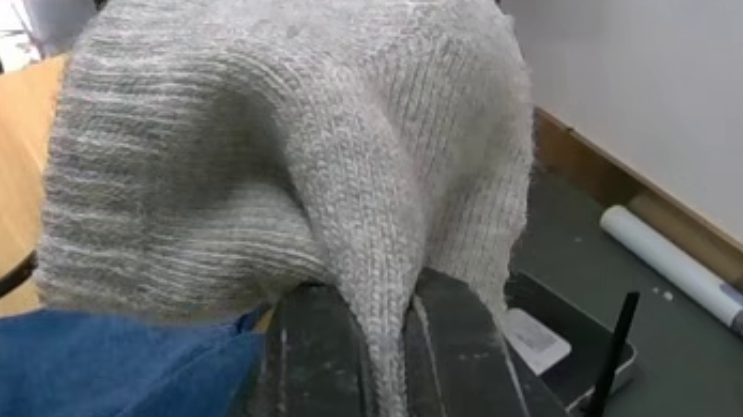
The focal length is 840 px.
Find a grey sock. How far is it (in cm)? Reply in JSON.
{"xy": [292, 105], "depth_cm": 9.3}
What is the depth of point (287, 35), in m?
0.098
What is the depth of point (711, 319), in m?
1.159
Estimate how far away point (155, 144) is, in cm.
9.7
